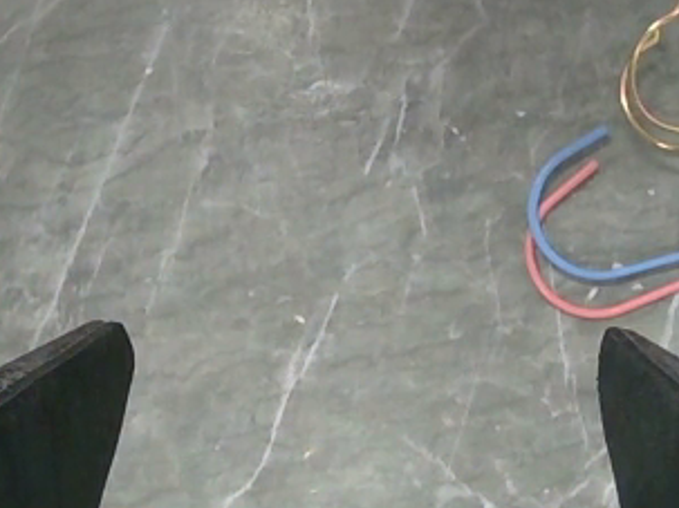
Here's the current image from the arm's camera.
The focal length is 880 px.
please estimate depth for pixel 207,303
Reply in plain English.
The estimated depth of pixel 207,303 from the camera is 358 millimeters.
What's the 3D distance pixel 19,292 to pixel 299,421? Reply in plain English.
As the crow flies, pixel 19,292 to pixel 299,421 is 127 millimeters.
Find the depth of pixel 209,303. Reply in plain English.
Along the camera's viewing axis, pixel 209,303 is 358 millimeters out.
